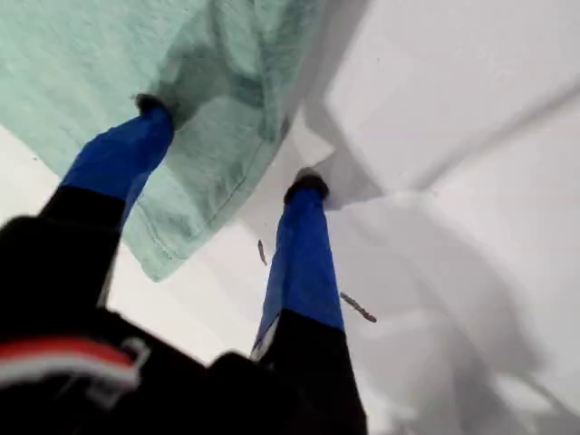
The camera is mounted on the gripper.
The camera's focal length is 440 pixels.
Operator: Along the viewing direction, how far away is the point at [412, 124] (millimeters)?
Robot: Depth: 118 millimeters.
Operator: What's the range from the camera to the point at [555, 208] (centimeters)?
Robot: Around 11.9 centimeters.
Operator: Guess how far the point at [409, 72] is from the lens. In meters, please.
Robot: The camera is 0.110 meters from the point at [409, 72].
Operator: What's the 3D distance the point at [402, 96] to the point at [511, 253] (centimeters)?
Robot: My estimate is 5.8 centimeters.
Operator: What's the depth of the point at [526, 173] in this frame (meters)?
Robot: 0.116 meters or so.
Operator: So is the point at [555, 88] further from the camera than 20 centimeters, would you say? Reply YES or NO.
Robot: NO
